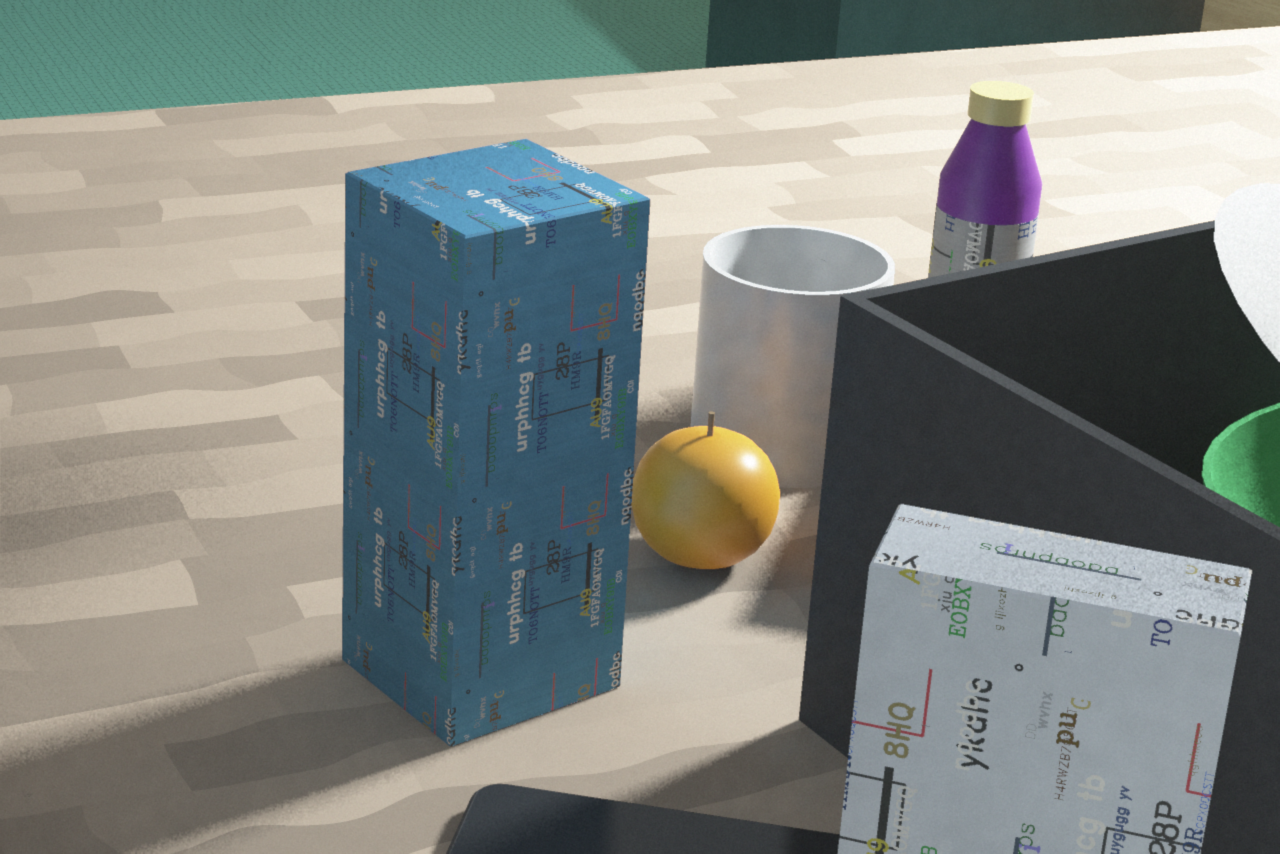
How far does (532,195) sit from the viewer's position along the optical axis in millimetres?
834

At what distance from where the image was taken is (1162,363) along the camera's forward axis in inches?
36.86

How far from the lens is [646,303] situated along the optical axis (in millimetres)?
1275

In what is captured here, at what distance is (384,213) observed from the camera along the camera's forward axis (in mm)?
831

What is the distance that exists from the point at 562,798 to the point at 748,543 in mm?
187

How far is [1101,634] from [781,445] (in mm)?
464

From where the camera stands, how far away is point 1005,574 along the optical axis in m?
0.629

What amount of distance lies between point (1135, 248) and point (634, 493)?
0.229 metres

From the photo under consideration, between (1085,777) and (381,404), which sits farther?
(381,404)

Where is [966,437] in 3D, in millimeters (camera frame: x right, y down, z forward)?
(106, 3, 794)

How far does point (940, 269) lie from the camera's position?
46.46 inches

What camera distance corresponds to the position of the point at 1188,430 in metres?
0.961

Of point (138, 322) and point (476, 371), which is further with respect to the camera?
point (138, 322)

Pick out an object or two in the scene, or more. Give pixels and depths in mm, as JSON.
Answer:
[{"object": "mug", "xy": [777, 336], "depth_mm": 1056}]

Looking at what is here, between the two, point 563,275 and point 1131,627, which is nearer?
point 1131,627

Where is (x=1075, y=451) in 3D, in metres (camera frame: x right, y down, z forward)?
(0.134, 0.008, 0.751)

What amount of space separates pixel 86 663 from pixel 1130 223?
29.33 inches

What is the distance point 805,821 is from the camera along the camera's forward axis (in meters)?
0.848
